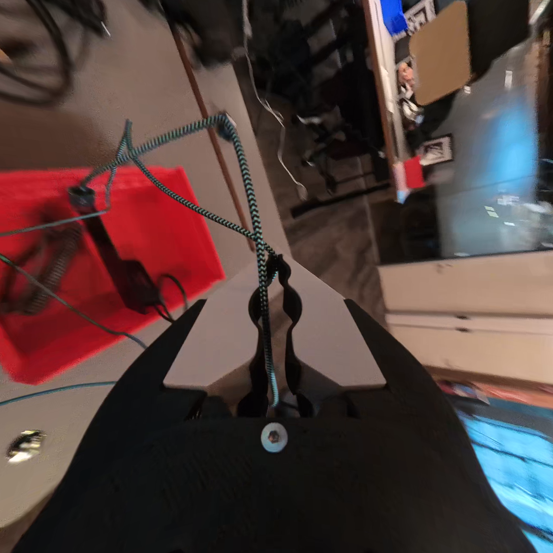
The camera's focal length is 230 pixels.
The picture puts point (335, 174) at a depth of 9.4 feet.
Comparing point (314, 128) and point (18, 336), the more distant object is point (314, 128).
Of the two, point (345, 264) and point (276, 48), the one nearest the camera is point (276, 48).
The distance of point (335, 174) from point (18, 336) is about 10.1 feet.
